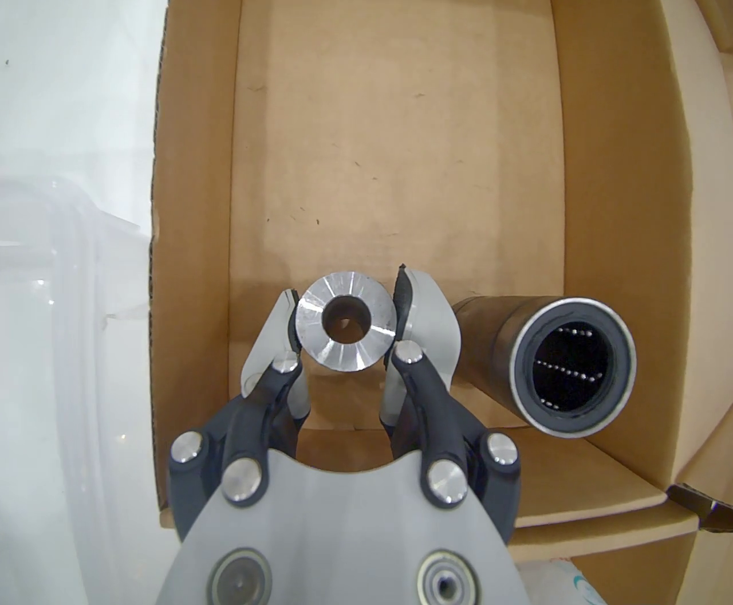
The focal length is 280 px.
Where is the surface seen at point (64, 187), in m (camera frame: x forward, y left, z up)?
(0.155, 0.178, 0.064)

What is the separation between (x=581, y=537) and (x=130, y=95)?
0.323 metres

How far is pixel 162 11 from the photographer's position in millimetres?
155

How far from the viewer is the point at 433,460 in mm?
60

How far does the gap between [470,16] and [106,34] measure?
23.3 cm

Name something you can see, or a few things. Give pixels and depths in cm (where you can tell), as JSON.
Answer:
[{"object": "cardboard box", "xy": [401, 144], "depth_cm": 15.8}, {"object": "linear bearing", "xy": [551, 368]}, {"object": "steel bushing", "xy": [346, 330]}]

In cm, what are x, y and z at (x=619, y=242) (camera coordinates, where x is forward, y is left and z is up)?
(13.1, -13.5, 2.5)

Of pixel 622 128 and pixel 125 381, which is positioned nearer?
pixel 622 128

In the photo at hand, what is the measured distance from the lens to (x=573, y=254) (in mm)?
157

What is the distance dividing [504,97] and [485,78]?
0.016 metres

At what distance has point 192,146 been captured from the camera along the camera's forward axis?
11.6 cm

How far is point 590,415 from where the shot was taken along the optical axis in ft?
0.308

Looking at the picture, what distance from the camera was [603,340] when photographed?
0.095m

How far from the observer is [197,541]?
0.048 m

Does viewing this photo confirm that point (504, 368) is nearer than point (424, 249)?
Yes

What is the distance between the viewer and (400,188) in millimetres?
159

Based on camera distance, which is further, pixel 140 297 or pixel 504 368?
pixel 140 297

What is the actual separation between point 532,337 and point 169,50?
17.0cm
